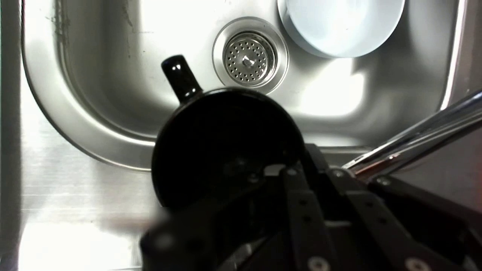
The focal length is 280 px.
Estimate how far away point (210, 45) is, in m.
0.421
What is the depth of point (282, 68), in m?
0.449
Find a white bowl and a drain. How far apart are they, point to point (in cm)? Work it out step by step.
White bowl: at (340, 28), depth ≈ 44.9 cm
Drain: at (249, 60), depth ≈ 43.7 cm
Offset across the image ≈ 15.9 cm
Depth offset = 44.9 - 43.7 = 1.2 cm
Straight-line distance = √(offset across the image² + depth offset²) = √(15.9² + 1.2²) = 15.9 cm
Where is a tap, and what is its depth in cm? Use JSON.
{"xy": [417, 135], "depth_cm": 27.4}
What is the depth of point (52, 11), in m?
0.229
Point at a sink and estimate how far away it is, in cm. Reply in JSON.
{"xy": [75, 125], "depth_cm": 23.8}
